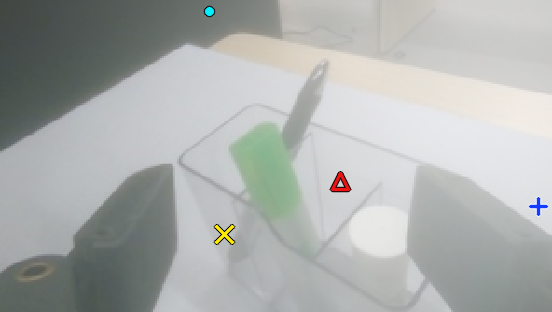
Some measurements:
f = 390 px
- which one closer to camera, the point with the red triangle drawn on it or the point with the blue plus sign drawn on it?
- The point with the red triangle drawn on it.
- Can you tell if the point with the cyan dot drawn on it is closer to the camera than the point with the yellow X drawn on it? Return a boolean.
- False
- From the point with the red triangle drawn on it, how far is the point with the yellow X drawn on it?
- 7.1 centimetres.
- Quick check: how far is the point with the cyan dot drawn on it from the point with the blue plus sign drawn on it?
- 105.8 centimetres.
